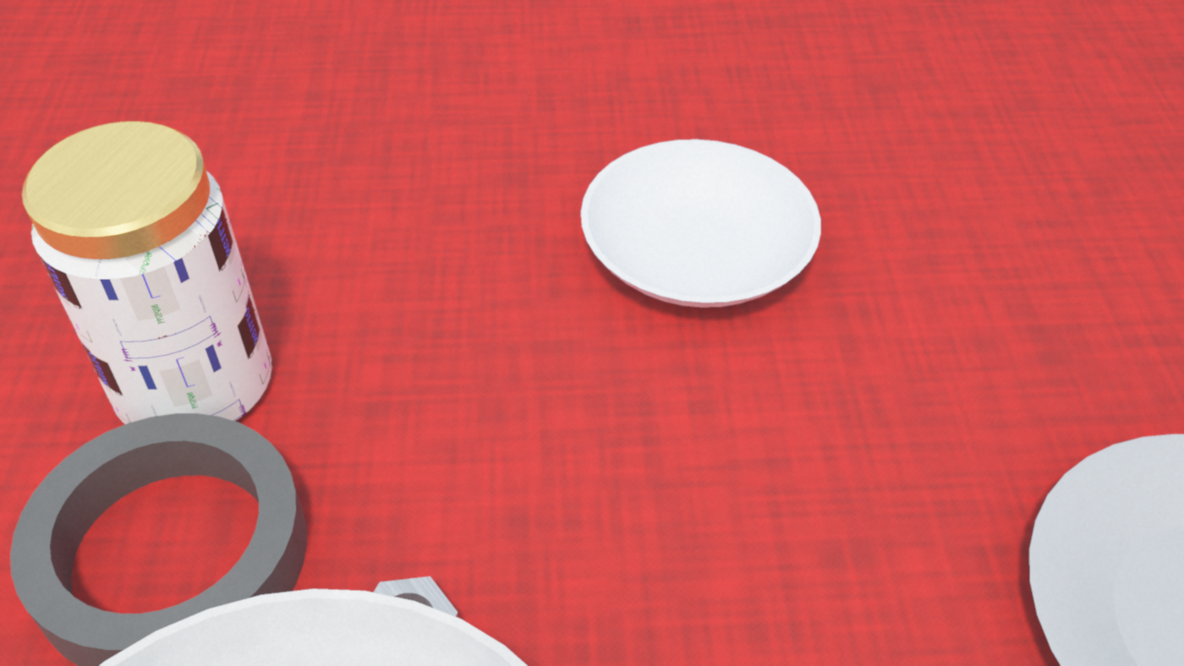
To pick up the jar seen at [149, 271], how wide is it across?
I'd put it at 6.6 centimeters.
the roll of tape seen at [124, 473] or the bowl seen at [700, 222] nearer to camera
I'd say the roll of tape.
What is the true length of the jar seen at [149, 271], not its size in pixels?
Around 11.7 centimeters long.
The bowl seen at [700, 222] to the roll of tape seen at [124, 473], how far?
roughly 28.9 centimeters
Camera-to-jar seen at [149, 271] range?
41.5 centimeters from the camera.
